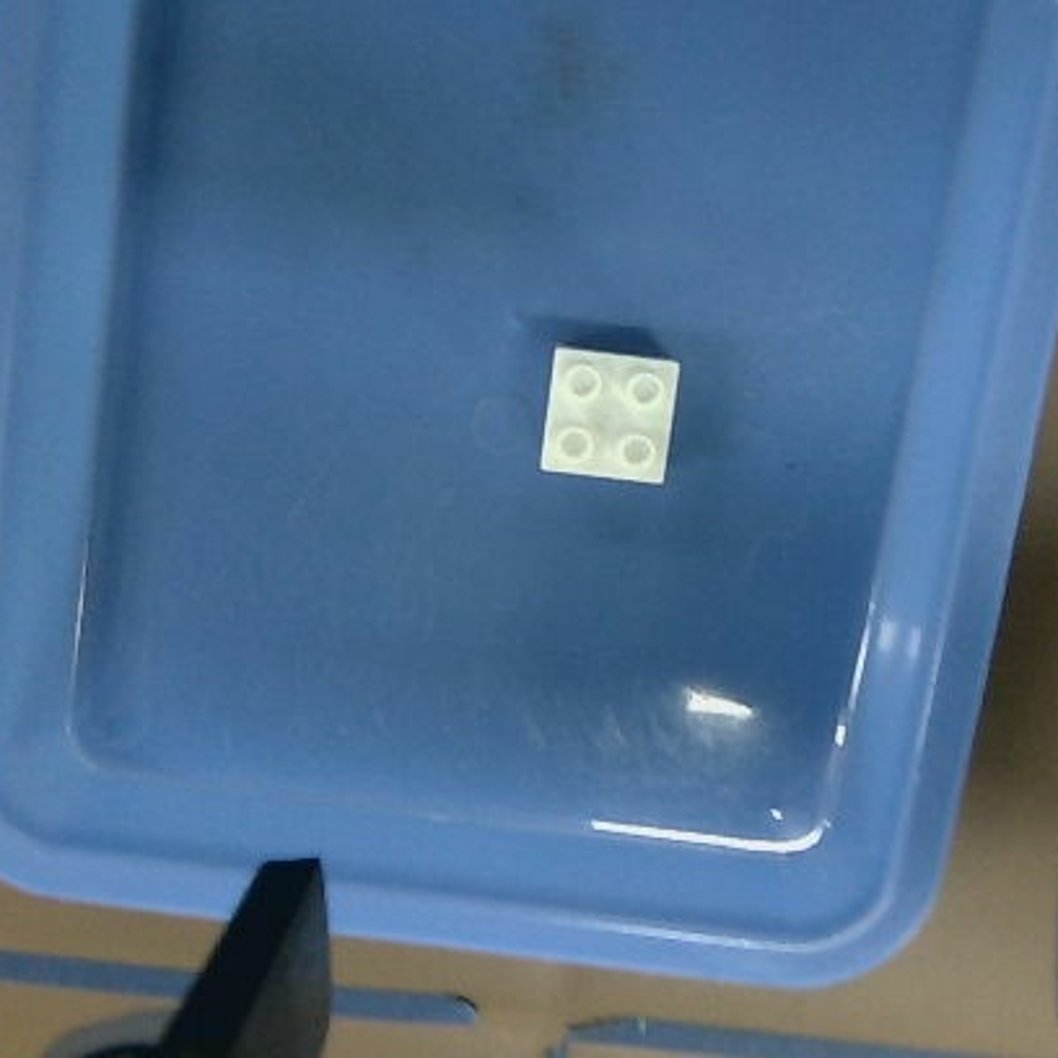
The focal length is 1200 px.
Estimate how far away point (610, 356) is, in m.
0.35
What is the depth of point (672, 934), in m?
0.35
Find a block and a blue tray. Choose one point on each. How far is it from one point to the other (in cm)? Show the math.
Block: pixel (608, 429), depth ≈ 35.2 cm
Blue tray: pixel (372, 110), depth ≈ 34.2 cm
Offset in the image plane ≈ 11.3 cm
Depth offset = 35.2 - 34.2 = 1.0 cm
Total distance = sqrt(offset in the image plane^2 + depth offset^2) = sqrt(11.3^2 + 1.0^2) = 11.3 cm
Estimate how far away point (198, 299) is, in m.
0.35
